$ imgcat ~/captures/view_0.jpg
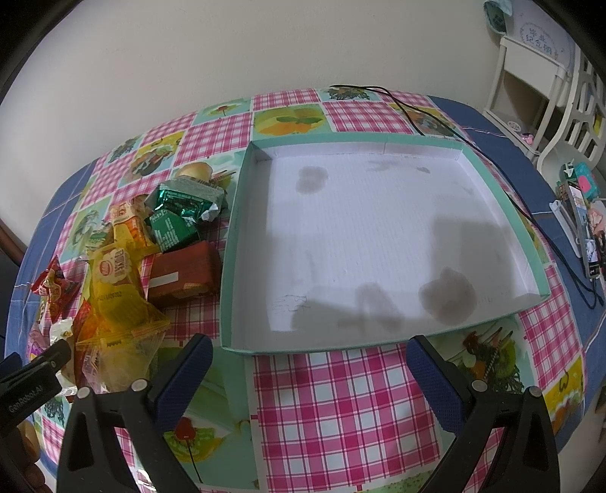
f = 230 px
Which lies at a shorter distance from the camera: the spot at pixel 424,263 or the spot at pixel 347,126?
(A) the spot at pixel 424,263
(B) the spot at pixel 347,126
(A) the spot at pixel 424,263
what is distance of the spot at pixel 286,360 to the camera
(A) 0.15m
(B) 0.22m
(A) 0.15m
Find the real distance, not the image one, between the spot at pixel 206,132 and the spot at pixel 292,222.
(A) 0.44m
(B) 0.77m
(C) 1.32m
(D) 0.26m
(D) 0.26m
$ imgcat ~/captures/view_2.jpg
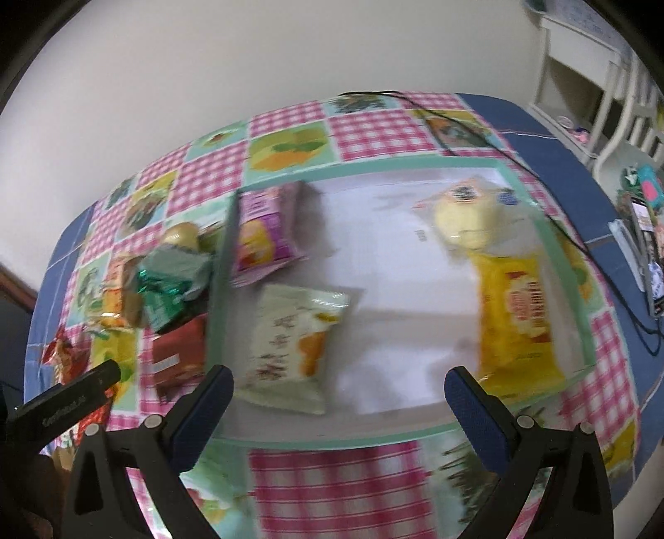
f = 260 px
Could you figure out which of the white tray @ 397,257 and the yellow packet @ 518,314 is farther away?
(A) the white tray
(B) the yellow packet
(A) the white tray
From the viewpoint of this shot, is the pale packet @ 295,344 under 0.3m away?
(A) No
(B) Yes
(B) Yes
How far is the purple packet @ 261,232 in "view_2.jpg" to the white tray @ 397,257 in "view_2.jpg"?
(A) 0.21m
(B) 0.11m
(B) 0.11m
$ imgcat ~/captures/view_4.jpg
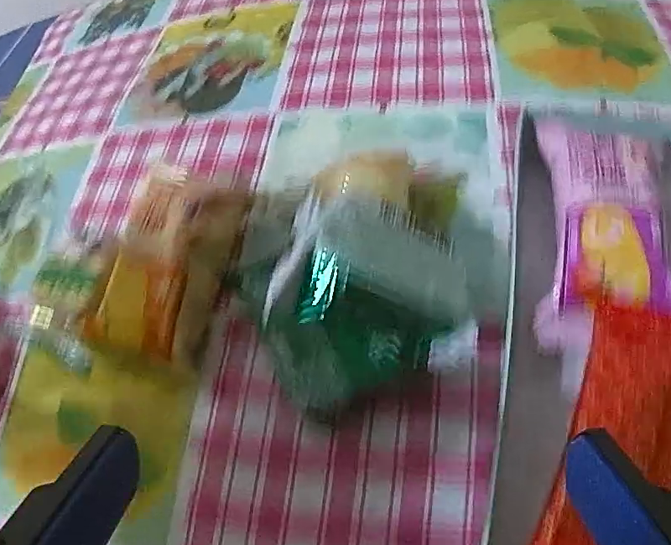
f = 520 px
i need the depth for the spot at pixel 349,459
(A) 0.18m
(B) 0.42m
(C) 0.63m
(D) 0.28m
(A) 0.18m
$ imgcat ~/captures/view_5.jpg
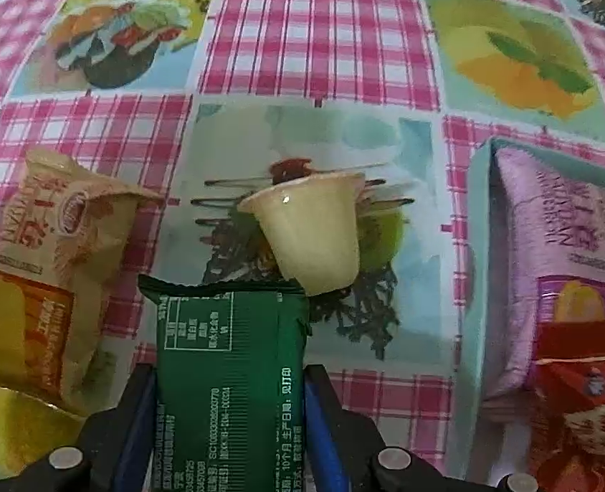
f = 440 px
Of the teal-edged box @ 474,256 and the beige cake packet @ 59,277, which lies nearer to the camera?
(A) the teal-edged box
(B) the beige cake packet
(B) the beige cake packet
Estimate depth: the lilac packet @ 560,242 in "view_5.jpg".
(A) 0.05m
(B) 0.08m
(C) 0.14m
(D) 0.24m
(C) 0.14m
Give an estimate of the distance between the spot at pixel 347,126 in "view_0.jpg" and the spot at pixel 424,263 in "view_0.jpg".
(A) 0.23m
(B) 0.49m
(A) 0.23m
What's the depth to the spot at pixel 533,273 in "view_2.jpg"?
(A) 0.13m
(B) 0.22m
(A) 0.13m
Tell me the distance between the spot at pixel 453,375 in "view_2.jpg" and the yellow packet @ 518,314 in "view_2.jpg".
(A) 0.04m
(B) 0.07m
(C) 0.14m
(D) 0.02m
(B) 0.07m
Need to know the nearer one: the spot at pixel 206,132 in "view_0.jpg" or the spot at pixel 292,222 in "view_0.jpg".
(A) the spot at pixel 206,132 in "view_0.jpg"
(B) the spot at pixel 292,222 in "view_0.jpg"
(B) the spot at pixel 292,222 in "view_0.jpg"
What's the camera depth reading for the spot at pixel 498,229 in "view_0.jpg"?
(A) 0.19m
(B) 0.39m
(A) 0.19m
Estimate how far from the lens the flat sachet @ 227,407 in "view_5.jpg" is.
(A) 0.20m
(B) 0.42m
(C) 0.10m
(C) 0.10m
